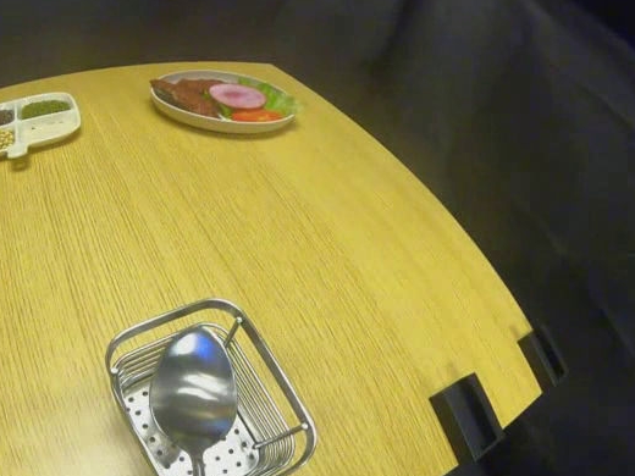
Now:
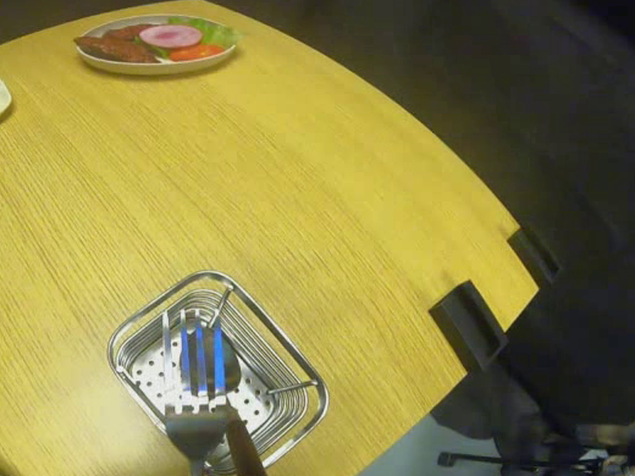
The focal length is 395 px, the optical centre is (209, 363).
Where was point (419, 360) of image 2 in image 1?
[412, 444]
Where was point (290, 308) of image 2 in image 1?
[291, 368]
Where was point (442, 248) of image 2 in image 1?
[452, 340]
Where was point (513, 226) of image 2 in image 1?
[526, 328]
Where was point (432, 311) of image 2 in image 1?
[433, 399]
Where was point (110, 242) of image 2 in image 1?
[136, 275]
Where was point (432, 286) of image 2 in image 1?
[436, 374]
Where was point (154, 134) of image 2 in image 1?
[202, 187]
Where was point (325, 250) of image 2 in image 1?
[337, 321]
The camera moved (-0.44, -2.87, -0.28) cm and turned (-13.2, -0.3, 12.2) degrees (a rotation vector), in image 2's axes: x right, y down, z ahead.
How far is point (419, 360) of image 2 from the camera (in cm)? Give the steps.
Match in image 1: (412, 444)
Lens distortion: too large to triangulate
Depth by eye ≈ 30.6 cm
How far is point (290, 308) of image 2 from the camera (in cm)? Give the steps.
Match in image 1: (291, 368)
Lens distortion: too large to triangulate
Depth by eye ≈ 30.0 cm
